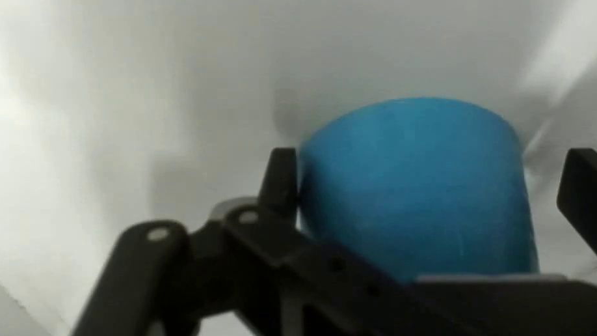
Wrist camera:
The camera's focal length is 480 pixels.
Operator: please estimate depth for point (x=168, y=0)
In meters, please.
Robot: About 0.128 m from the camera.
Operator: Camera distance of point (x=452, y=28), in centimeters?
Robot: 12.8 cm.
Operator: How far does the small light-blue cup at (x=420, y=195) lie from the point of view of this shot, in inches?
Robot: I'd estimate 5.1 in.
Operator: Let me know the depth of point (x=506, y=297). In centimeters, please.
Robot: The camera is 8.7 cm from point (x=506, y=297).
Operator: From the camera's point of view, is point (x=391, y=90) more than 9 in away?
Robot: No
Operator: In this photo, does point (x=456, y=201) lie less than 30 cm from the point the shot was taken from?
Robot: Yes
